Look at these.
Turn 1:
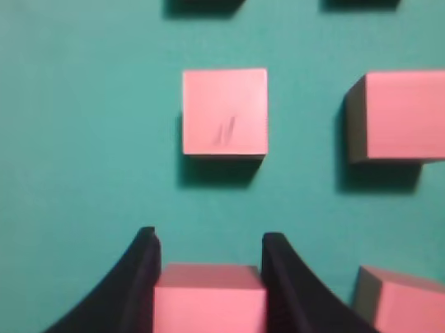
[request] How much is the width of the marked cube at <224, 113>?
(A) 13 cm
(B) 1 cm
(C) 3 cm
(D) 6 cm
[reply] (C) 3 cm
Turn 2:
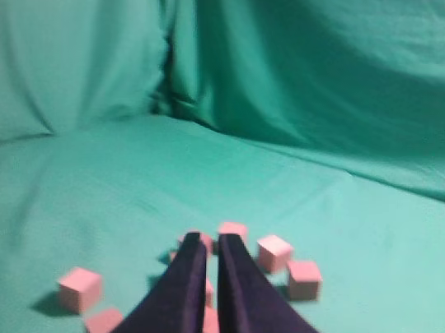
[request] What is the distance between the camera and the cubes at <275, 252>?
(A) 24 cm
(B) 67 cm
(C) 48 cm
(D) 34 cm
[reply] (C) 48 cm
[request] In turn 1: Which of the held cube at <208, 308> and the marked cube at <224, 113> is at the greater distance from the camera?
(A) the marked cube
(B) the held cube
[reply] (A) the marked cube
